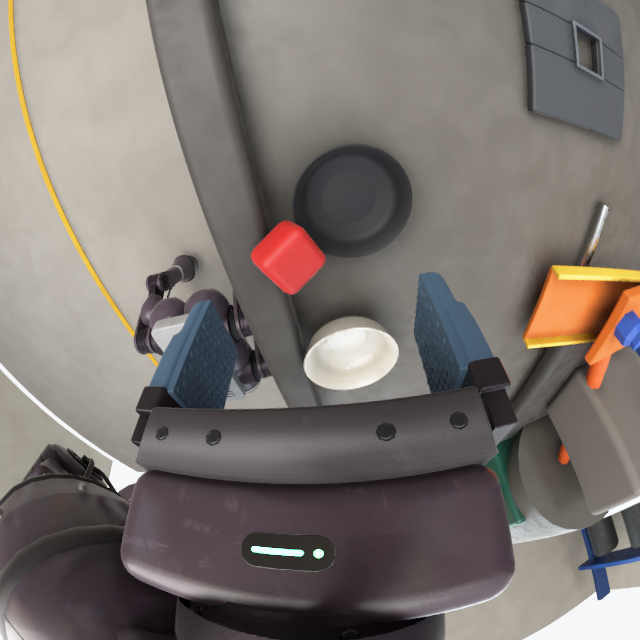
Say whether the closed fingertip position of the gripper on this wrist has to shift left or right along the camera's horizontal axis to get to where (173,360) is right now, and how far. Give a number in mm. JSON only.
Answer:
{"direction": "left", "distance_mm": 55}

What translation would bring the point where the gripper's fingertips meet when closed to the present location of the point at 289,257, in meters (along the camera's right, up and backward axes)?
(-0.021, 0.044, -0.068)

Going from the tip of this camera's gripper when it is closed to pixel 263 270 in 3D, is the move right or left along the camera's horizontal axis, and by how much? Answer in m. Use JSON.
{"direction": "left", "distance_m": 0.040}

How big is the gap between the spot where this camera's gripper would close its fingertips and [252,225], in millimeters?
120

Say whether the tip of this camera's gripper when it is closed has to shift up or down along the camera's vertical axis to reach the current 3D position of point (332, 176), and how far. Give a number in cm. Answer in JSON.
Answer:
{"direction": "up", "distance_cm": 11.8}

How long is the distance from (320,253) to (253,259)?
53 millimetres

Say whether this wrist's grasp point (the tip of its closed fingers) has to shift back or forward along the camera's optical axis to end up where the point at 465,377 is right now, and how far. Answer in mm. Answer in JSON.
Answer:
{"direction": "back", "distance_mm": 54}

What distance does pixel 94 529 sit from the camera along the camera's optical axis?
0.058 meters

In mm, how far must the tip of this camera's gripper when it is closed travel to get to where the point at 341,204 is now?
140

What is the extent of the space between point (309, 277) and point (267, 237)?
0.152 ft

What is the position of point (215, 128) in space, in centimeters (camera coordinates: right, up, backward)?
(-7.4, 13.5, -15.3)

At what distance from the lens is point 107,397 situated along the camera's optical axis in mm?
1966

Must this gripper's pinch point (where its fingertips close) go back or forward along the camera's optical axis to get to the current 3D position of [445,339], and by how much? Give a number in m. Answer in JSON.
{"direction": "back", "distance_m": 0.044}

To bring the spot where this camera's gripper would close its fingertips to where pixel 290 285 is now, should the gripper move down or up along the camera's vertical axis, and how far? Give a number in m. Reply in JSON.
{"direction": "up", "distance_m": 0.025}

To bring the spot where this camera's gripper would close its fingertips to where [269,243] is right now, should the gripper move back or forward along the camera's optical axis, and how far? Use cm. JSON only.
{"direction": "forward", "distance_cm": 7.0}

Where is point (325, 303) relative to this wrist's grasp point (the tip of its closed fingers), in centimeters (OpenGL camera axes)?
(0.7, 1.7, -17.8)

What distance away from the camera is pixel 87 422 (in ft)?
7.576

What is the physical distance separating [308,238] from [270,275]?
0.130ft

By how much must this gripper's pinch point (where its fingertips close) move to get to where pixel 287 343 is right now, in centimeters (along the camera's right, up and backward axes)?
(-3.4, -2.7, -17.2)

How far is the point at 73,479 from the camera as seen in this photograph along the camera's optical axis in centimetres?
9.4
